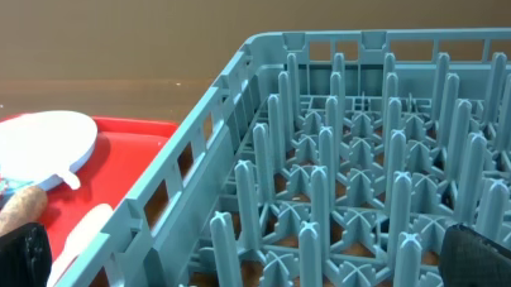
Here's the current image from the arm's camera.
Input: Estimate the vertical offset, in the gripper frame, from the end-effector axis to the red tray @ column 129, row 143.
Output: 7.6 inches down
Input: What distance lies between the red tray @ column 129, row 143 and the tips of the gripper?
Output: 17.1 inches
